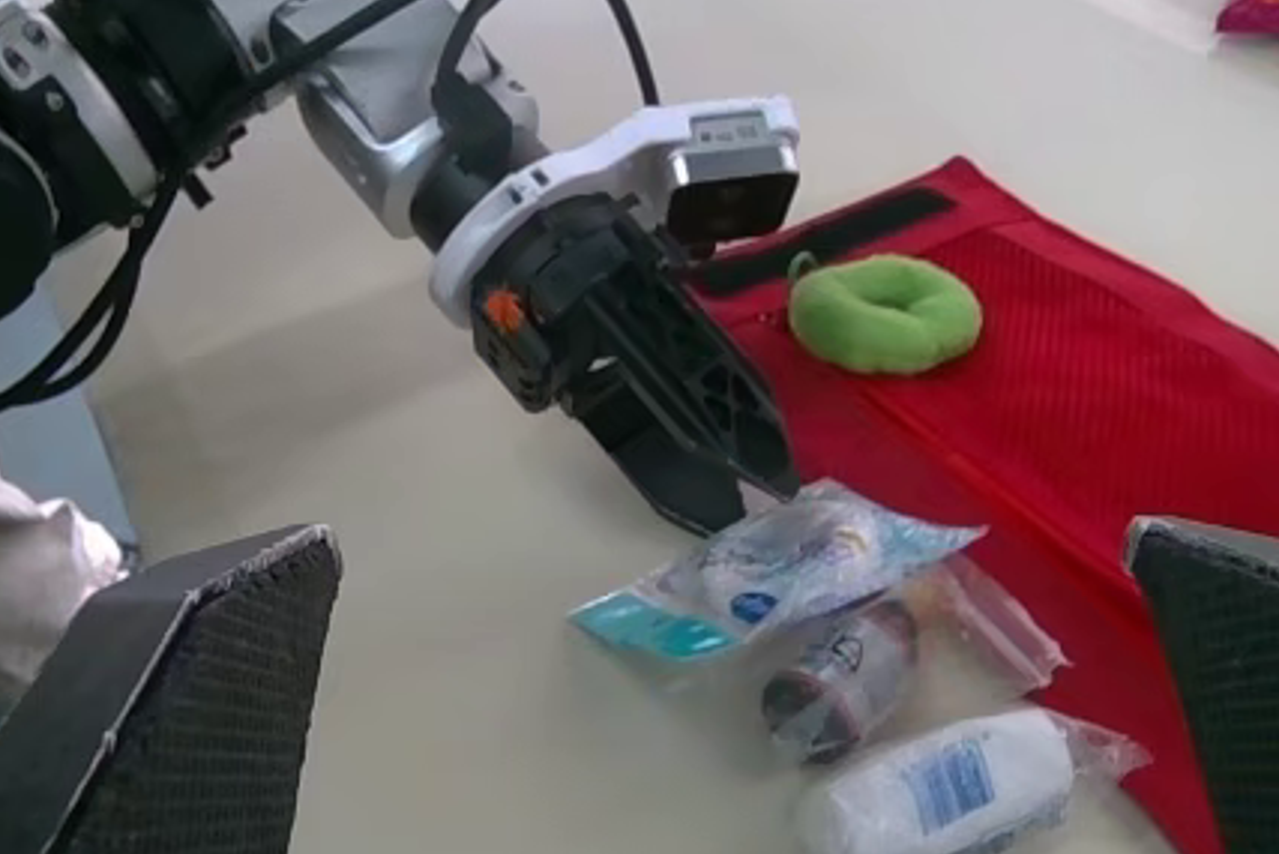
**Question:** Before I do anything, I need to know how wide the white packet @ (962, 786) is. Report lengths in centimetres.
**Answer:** 3.2 cm

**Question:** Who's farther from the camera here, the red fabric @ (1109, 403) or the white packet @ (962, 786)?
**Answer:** The red fabric

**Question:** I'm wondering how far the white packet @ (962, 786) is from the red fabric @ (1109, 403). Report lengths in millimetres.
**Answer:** 168 mm

